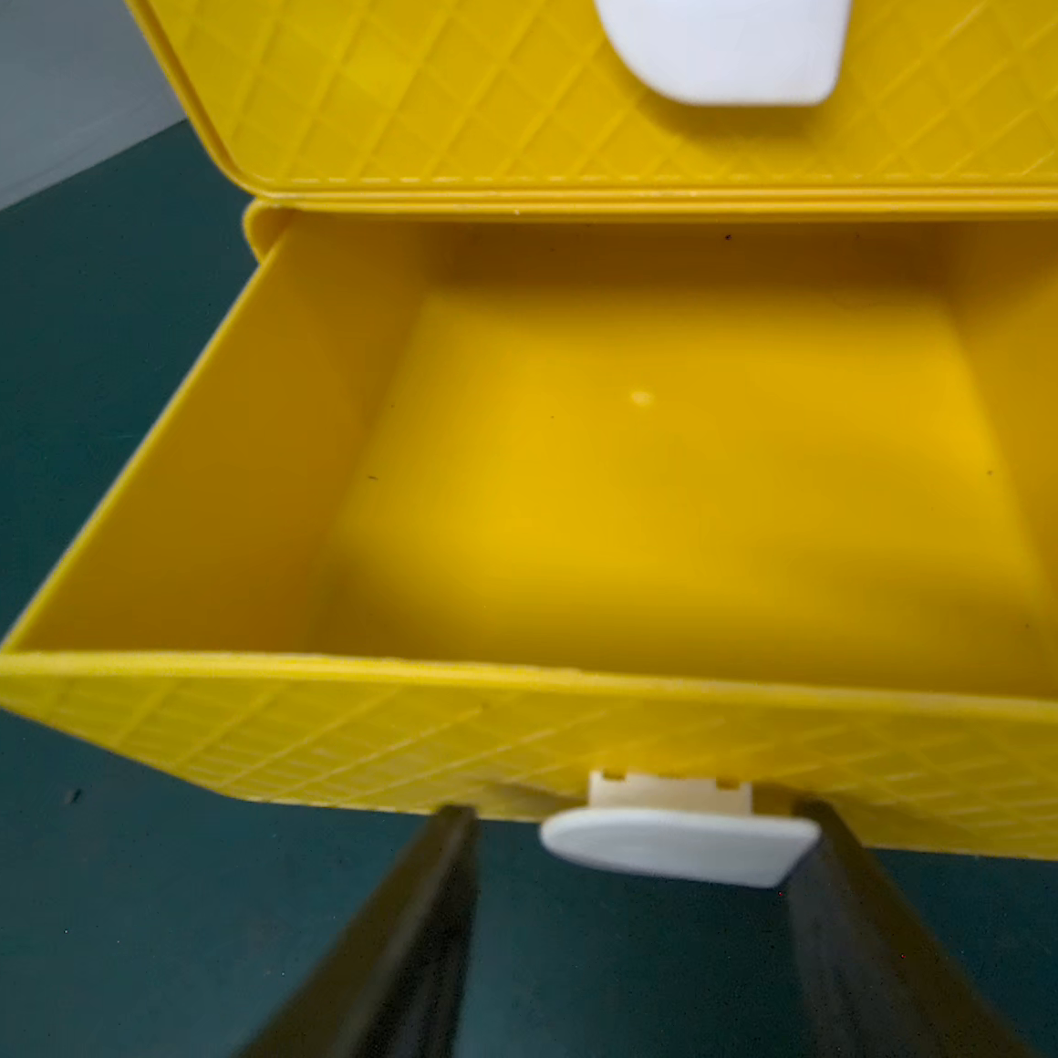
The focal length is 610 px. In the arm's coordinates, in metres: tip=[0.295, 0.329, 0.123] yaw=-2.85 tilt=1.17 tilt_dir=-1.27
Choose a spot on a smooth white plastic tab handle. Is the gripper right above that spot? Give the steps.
Smooth white plastic tab handle: at (675, 845)
Spot straight below the gripper: (640, 856)
Offset right in the image: about 0.004 m
Offset up in the image: about 0.000 m
Image right, in the arm's axes = (cos(yaw), sin(yaw)) = (cos(-2.85), sin(-2.85)) = (-0.958, -0.287)
Image up, in the arm's axes = (-sin(yaw), cos(yaw)) = (0.287, -0.958)
Move = offset right * image right + offset up * image up = 0.004 * (-0.958, -0.287) + 0.000 * (0.287, -0.958) = (-0.004, -0.001) m
Goal = tip + move = (0.295, 0.329) + (-0.004, -0.001) = (0.291, 0.328) m
Distance to move = sqrt((-0.004)^2 + (-0.001)^2) = 0.004 m
Lined up (within 0.02 m)? 0.004 < 0.02, so yes
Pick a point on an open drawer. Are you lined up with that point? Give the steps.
Open drawer: at (670, 493)
Spot straight below the gripper: (640, 856)
Offset right in the image: about 0.011 m
Offset up in the image: about 0.089 m
Image right, in the arm's axes = (cos(yaw), sin(yaw)) = (cos(-2.85), sin(-2.85)) = (-0.958, -0.287)
Image up, in the arm's axes = (-sin(yaw), cos(yaw)) = (0.287, -0.958)
Move = offset right * image right + offset up * image up = 0.011 * (-0.958, -0.287) + 0.089 * (0.287, -0.958) = (0.015, -0.088) m
Goal = tip + move = (0.295, 0.329) + (0.015, -0.088) = (0.310, 0.241) m
Distance to move = sqrt(0.015^2 + (-0.088)^2) = 0.089 m
Lined up (within 0.02 m)? 0.089 >= 0.02, so no
